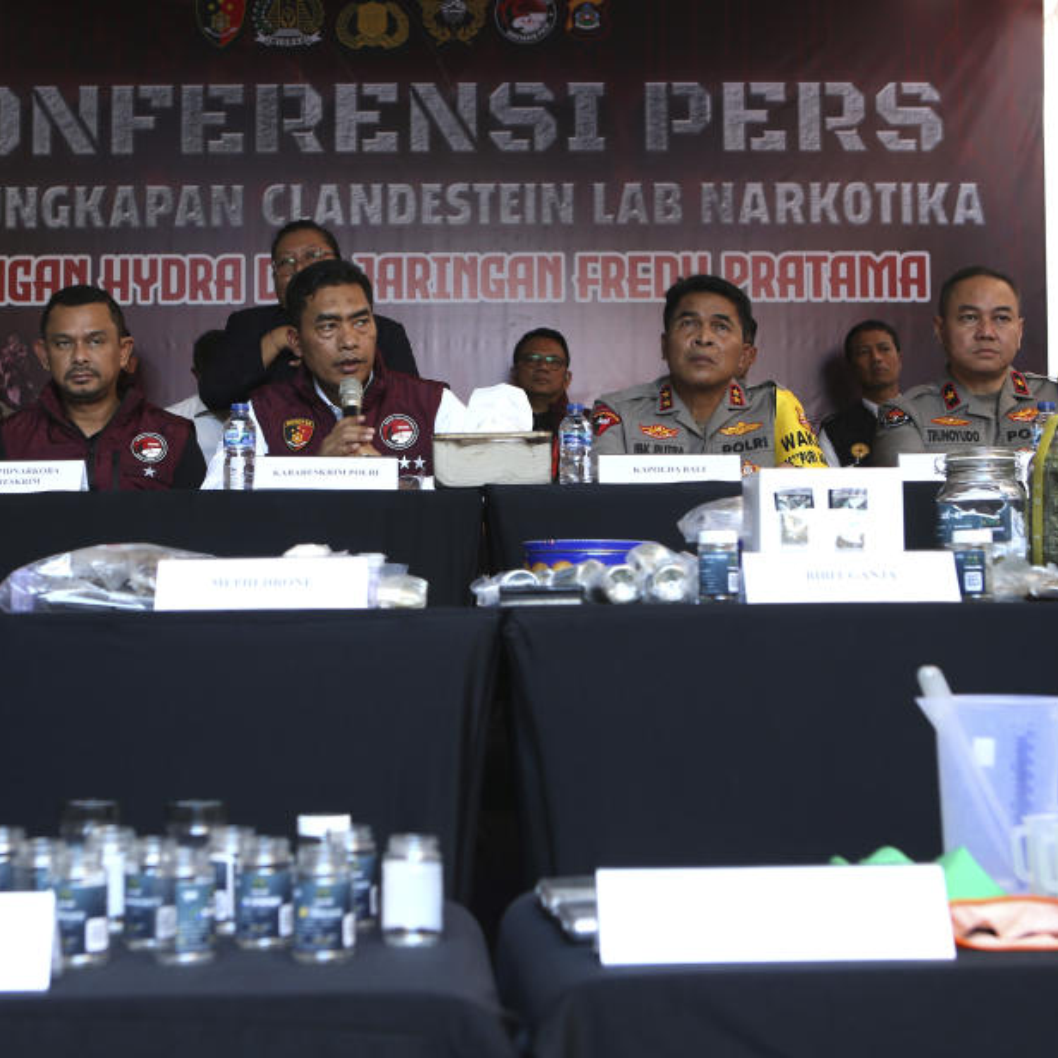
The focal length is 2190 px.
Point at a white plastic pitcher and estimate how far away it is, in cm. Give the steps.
Position in the image: (1005, 768)
Edge pixels: (947, 851), (1045, 696)
Size in the image = sqrt((1045 - 947)^2 + (851 - 696)^2) = 183 px
Real size: about 16.5 cm
Depth = focal length * real size / size in the image = 2190 * 16.5 / 183 = 197.5 cm
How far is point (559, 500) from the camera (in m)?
3.405
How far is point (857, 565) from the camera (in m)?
2.426
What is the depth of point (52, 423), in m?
4.442
